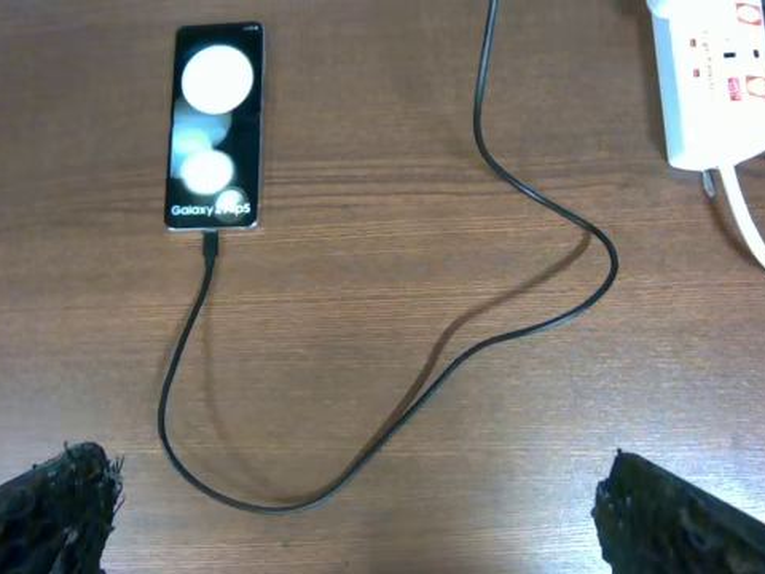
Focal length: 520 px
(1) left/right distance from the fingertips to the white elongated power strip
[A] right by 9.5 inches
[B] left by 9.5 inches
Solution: [A]
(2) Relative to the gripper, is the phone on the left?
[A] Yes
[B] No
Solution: [A]
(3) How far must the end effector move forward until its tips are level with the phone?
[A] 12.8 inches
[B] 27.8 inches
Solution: [A]
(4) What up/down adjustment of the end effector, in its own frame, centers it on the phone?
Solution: up by 0.3 inches
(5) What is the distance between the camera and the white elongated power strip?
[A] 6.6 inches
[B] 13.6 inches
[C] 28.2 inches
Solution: [B]
